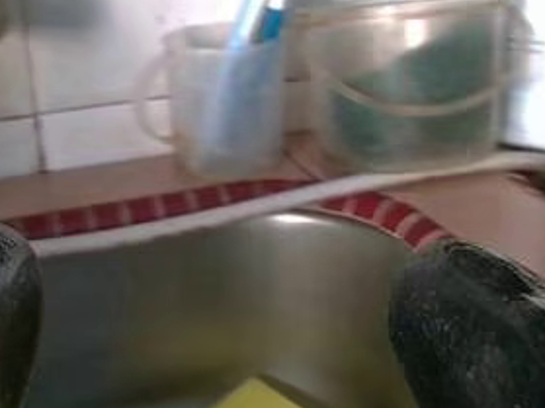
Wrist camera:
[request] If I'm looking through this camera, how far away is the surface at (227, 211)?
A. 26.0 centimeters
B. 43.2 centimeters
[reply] B
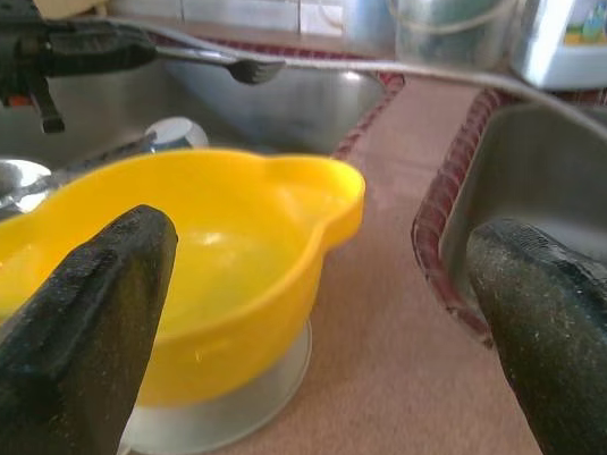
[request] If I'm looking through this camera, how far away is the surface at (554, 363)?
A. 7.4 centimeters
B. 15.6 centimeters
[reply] A
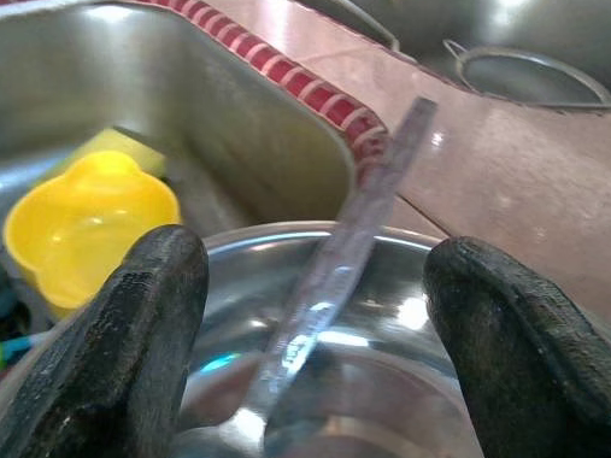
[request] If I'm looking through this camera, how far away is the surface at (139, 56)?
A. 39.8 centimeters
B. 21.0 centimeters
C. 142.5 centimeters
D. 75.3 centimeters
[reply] A
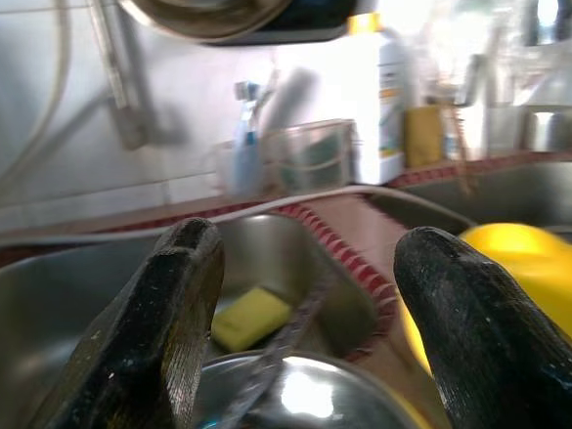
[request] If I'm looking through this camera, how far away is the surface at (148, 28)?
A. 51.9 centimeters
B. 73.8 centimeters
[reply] A
